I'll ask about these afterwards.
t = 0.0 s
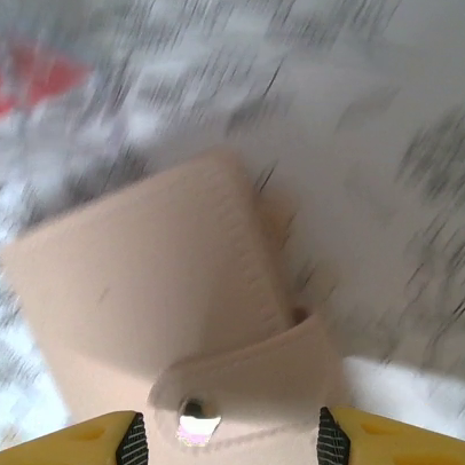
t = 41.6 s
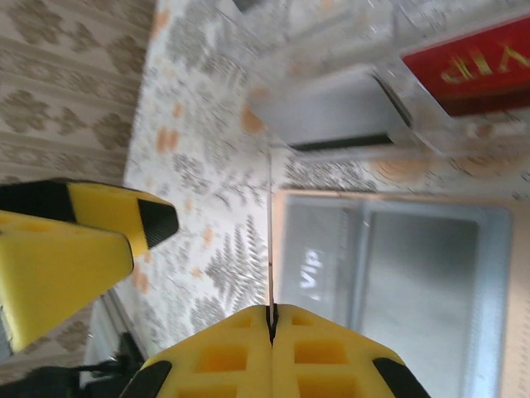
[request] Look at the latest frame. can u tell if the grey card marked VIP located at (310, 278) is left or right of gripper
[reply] Right, as far as I can tell.
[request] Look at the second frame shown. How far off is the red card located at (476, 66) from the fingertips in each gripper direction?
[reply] About 7.5 centimeters right, 6.6 centimeters up and 5.5 centimeters forward.
